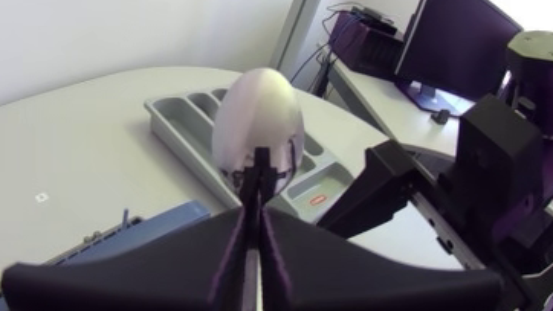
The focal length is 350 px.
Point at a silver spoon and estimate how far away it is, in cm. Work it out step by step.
Position in the image: (260, 125)
Edges: (214, 123), (302, 133)
Span in the image = √((302 − 214)² + (133 − 123)²) = 89 px
Real span ≈ 3.1 cm
Depth = focal length × real span ÷ span in the image = 350 × 3.1 ÷ 89 = 12.2 cm
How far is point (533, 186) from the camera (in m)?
0.152
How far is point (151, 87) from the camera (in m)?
0.783
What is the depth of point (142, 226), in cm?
21.0
